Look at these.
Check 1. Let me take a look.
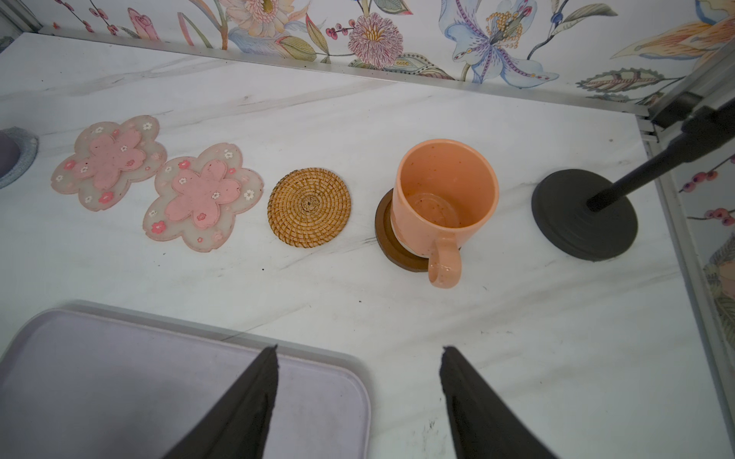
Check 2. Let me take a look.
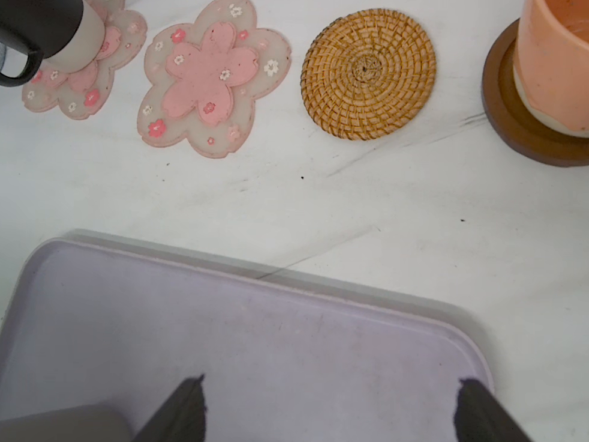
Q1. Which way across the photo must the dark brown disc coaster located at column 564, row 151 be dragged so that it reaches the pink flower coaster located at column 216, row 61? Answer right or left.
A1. Left.

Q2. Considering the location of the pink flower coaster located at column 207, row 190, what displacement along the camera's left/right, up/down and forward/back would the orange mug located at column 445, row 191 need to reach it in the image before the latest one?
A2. 30.5 cm left, 0.7 cm up, 4.8 cm forward.

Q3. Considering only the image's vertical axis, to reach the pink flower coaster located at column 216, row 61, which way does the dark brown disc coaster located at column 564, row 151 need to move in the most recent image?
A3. Up.

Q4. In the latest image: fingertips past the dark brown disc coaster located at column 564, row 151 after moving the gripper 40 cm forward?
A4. Yes.

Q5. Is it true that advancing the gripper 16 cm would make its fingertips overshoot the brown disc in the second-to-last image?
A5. No.

